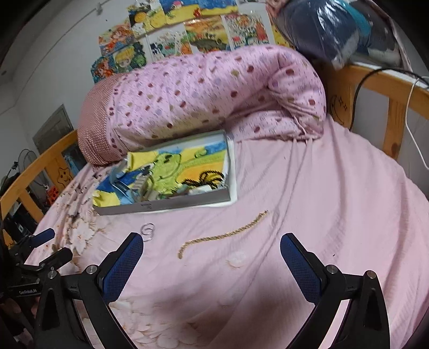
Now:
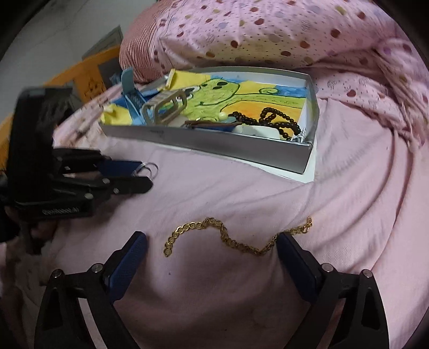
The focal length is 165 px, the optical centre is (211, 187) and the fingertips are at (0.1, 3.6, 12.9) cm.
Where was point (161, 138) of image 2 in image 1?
[149, 208]
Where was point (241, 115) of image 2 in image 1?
[189, 180]
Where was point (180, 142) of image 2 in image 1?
[161, 207]
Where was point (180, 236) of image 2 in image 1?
[184, 248]
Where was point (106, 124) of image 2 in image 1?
[99, 206]
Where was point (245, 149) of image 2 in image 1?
[197, 200]
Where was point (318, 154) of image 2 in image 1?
[237, 185]
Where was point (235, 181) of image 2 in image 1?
[198, 215]
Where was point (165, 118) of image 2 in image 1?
[145, 194]
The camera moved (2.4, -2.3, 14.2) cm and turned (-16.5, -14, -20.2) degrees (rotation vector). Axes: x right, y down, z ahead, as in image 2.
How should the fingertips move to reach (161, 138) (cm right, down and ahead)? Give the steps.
Same point in image 1: (149, 208)
Lens distortion: too large to triangulate
Depth: about 19.2 cm
Right of the camera: about -6.2 cm
Down from the camera: about -6.0 cm
From the fingertips = (right, down, depth) - fingertips = (-6.2, -6.0, 19.2) - (0.1, 3.6, 12.9) = (-6.3, -9.6, 6.3) cm
Between the fingers? no
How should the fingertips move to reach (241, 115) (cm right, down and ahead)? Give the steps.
Same point in image 1: (189, 180)
Lens distortion: too large to triangulate
Depth: about 19.3 cm
Right of the camera: about 3.8 cm
Down from the camera: about -9.1 cm
From the fingertips = (right, down, depth) - fingertips = (3.8, -9.1, 19.3) - (0.1, 3.6, 12.9) = (3.7, -12.7, 6.4) cm
Between the fingers? no
